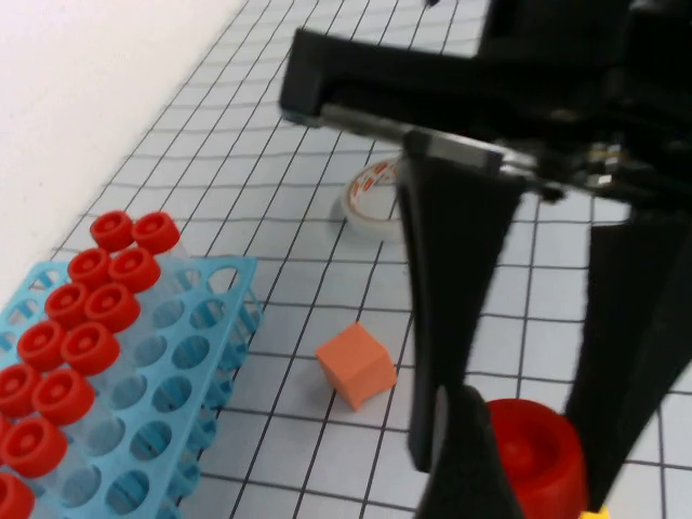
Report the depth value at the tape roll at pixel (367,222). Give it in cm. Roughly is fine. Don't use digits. fifty-four centimetres
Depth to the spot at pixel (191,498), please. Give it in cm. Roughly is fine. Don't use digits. forty-one centimetres
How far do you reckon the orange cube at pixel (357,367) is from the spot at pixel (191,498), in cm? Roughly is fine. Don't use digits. thirteen centimetres
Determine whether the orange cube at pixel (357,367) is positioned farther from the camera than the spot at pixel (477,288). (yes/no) yes
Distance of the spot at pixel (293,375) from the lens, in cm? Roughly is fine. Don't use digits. forty-six centimetres
